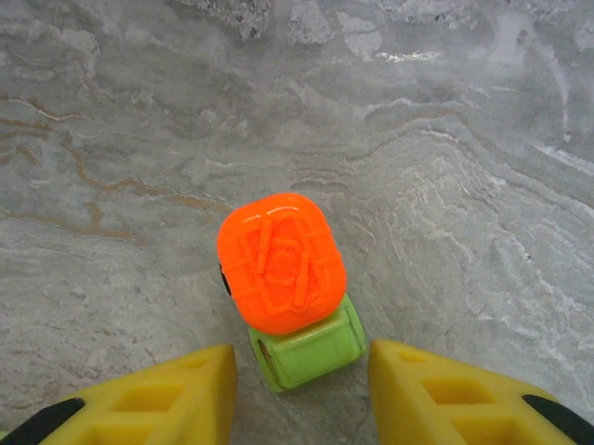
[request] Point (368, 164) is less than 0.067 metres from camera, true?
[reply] Nope
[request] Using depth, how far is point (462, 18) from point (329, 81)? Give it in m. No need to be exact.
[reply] 0.05
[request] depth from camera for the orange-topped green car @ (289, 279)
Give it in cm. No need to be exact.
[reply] 8
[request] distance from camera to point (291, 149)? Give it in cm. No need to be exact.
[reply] 11
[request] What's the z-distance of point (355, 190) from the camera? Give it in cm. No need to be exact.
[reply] 11
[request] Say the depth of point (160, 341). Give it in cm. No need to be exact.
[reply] 11
